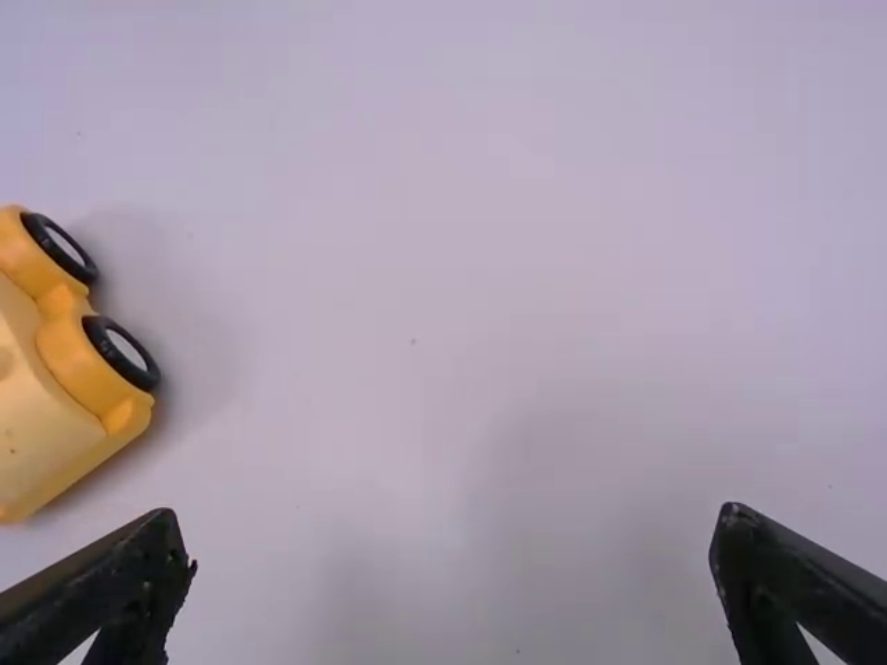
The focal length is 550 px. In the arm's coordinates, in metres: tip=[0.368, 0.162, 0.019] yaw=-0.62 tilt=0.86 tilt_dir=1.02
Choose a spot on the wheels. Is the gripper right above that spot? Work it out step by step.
Wheels: at (122, 355)
Going straight down, the gripper lands at: (465, 549)
Error right in the image ≈ -0.096 m
Error up in the image ≈ 0.050 m
Image right, in the arm's axes = (cos(yaw), sin(yaw)) = (cos(-0.62), sin(-0.62)) = (0.814, -0.581)
Image up, in the arm's axes = (-sin(yaw), cos(yaw)) = (0.581, 0.814)
Move = error right · image right + error up · image up = -0.096 · (0.814, -0.581) + 0.050 · (0.581, 0.814) = (-0.049, 0.096) m
Target = tip + move = (0.368, 0.162) + (-0.049, 0.096) = (0.319, 0.258) m
Distance to move = √((-0.049)² + 0.096²) = 0.108 m
Lined up (within 0.02 m)? 0.108 ≥ 0.02, so no
